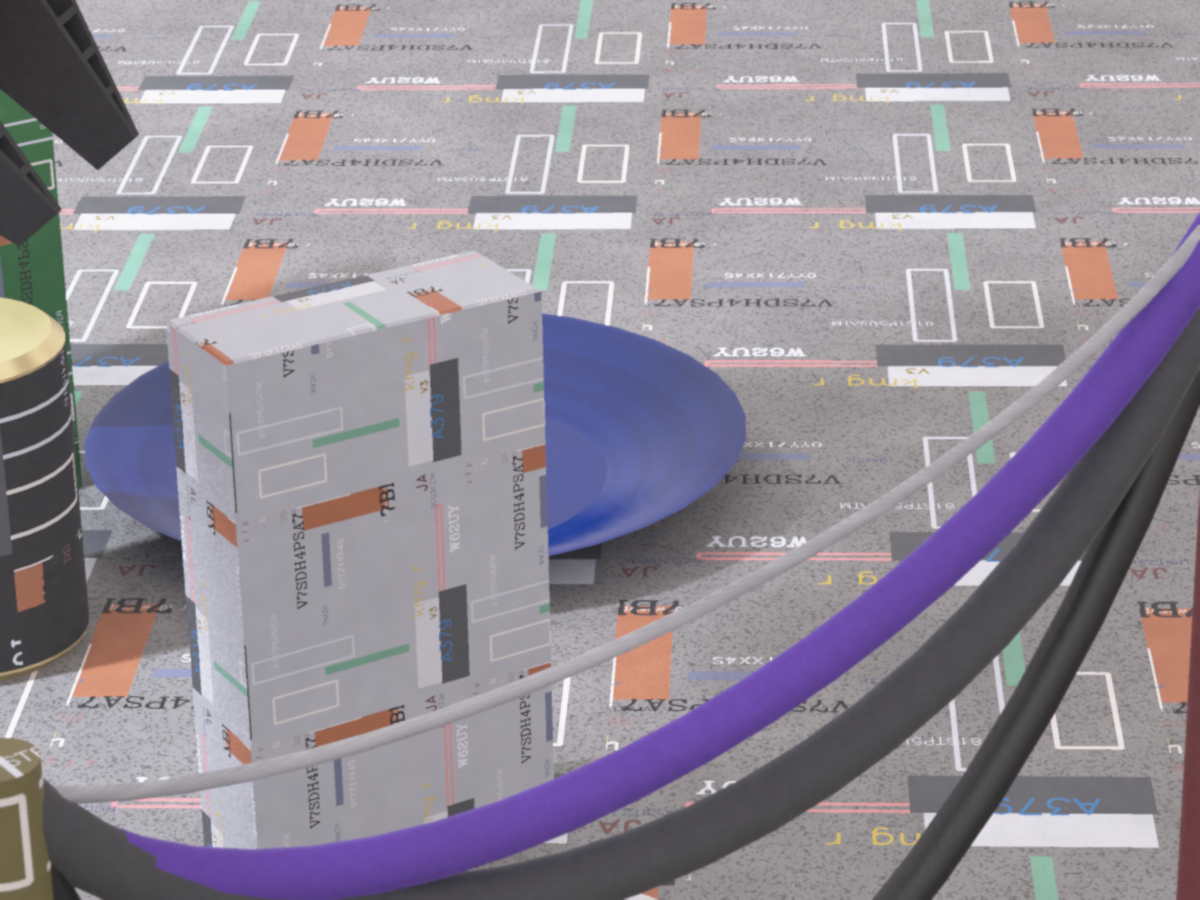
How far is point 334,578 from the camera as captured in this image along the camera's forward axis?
982mm

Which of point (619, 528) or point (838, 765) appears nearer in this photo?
point (838, 765)

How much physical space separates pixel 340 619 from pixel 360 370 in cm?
7.4

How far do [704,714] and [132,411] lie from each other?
66.5cm

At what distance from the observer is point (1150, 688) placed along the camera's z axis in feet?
3.693

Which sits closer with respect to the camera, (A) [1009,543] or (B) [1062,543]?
(B) [1062,543]

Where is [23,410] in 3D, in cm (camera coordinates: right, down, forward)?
(-18.2, -1.2, 111.1)

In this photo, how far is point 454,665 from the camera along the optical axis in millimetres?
1014

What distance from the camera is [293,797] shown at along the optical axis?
1.000 metres

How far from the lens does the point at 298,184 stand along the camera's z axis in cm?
158.1

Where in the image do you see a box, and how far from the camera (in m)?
(365, 545), 0.983 m

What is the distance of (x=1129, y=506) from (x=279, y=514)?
1.037ft

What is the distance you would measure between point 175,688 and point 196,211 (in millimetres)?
454

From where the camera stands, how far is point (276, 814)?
39.34 inches

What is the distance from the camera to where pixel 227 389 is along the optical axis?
0.942 meters

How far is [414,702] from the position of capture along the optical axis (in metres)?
1.011

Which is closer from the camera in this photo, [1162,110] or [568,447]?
[568,447]

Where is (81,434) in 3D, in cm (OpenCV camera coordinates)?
(-19.6, -0.6, 132.7)
